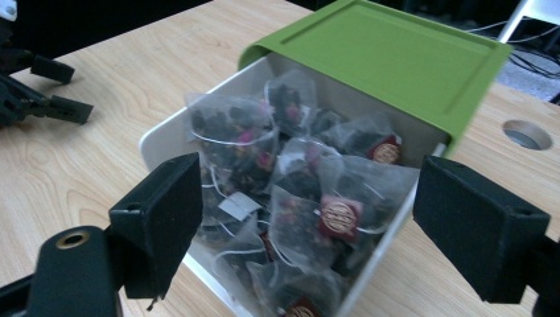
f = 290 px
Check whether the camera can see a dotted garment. no
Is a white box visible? yes
